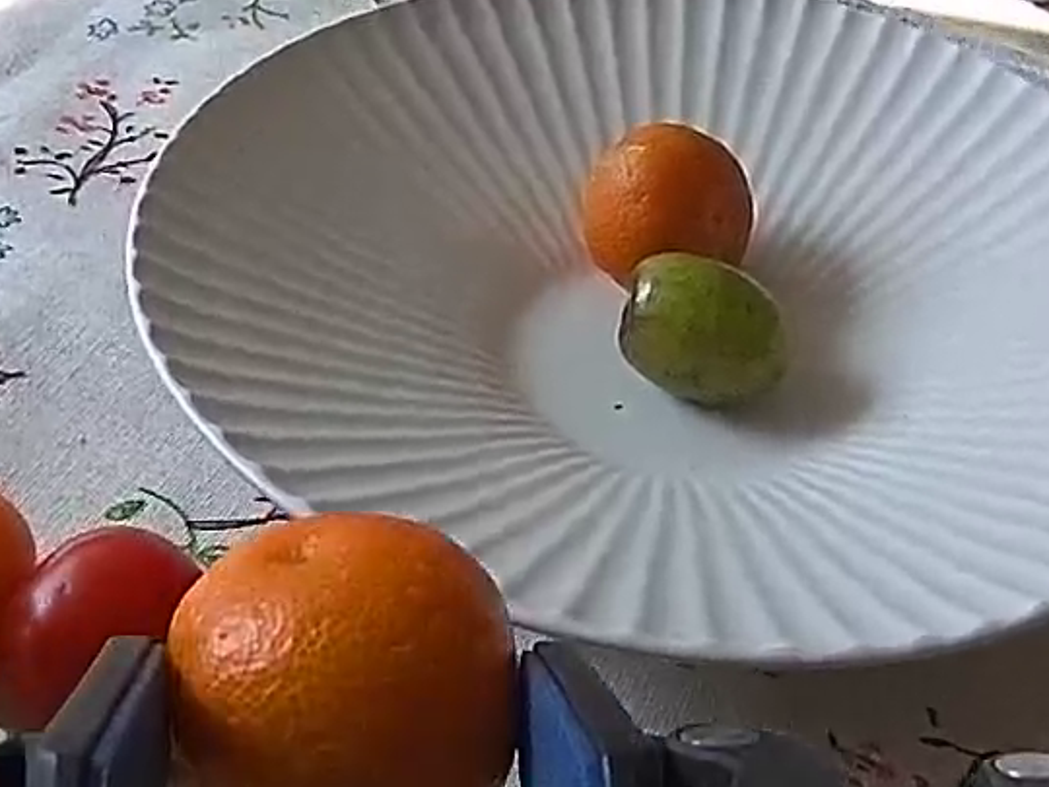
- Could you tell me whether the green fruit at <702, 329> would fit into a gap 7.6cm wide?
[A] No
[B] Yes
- B
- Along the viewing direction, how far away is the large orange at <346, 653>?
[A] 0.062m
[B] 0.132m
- B
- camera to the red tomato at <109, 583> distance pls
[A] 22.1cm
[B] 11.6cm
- A
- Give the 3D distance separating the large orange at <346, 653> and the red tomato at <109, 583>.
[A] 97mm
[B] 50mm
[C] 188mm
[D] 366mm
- A
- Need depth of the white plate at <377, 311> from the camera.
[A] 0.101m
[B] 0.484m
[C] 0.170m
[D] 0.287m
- D
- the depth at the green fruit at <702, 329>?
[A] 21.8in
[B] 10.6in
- B
